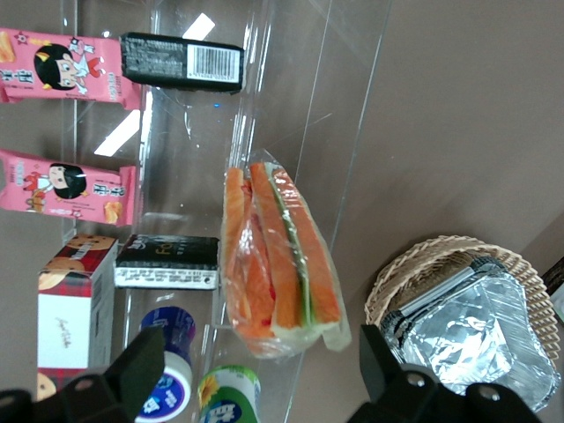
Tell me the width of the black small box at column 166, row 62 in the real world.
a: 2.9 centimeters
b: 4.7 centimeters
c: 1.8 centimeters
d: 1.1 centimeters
a
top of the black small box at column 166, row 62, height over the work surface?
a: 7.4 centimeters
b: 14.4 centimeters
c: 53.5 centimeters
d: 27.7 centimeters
b
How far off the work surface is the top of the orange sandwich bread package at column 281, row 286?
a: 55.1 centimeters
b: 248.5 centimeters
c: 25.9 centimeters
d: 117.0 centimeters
c
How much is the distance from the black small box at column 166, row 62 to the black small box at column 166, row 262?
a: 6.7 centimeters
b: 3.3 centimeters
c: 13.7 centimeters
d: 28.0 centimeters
c
